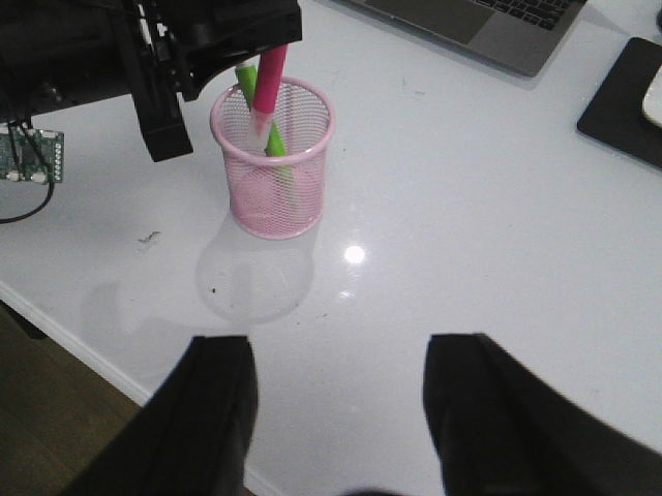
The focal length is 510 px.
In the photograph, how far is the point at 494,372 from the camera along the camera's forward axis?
95 mm

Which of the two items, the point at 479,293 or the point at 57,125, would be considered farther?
the point at 57,125

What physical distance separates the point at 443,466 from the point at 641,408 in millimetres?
331

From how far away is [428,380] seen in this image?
0.108m

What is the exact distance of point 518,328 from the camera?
387 mm

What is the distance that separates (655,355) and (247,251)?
31.8 cm

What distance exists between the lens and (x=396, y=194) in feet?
1.496

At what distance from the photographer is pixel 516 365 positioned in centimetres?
9.5

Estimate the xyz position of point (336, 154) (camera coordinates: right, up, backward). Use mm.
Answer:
(8, 77, -481)

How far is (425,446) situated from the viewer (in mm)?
335

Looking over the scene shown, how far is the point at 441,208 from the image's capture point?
17.69 inches

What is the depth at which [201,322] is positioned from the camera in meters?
0.377

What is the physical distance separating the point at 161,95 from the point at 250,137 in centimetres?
13.2

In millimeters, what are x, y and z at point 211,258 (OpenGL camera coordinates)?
(-93, -18, -408)

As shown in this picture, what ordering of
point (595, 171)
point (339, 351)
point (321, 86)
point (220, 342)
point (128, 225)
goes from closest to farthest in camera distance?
point (220, 342) → point (339, 351) → point (128, 225) → point (595, 171) → point (321, 86)

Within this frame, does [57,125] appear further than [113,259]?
Yes

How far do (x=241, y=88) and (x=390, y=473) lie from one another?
282 mm

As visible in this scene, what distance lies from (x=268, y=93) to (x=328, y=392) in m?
0.209

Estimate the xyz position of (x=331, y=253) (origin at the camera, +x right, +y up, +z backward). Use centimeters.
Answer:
(0.3, -1.4, -41.7)

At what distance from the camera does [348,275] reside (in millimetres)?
406

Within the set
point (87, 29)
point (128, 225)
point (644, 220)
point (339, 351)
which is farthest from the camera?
point (644, 220)

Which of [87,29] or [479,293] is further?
[479,293]

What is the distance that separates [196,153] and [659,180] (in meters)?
0.433
